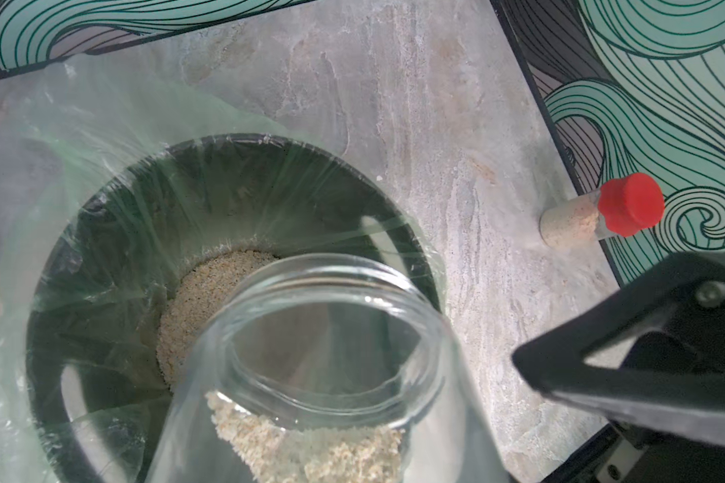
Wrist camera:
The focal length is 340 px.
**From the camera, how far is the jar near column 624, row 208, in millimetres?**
414 mm

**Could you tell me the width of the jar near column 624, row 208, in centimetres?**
6.2 cm

